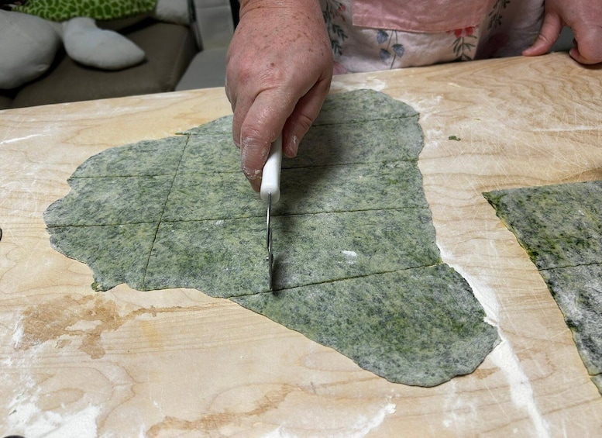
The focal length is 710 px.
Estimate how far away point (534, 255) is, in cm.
63.7
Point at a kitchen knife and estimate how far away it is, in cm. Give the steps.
Location: (272, 194)
Edge pixels: (270, 290), (278, 136)
Span in pixels = sqrt((278 - 270)^2 + (290 - 136)^2) = 154 px
Real span ≈ 13.0 cm
Distance = focal length * real span / span in pixels = 710 * 13.0 / 154 = 59.9 cm
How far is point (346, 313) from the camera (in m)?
0.603
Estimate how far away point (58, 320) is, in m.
0.611
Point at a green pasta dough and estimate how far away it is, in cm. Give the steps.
Location: (317, 236)
Edge pixels: (69, 180), (497, 332)
Span in pixels = sqrt((497 - 69)^2 + (332 - 180)^2) = 454 px
Real span ≈ 42.8 cm
Distance = focal length * real span / span in pixels = 710 * 42.8 / 454 = 66.9 cm
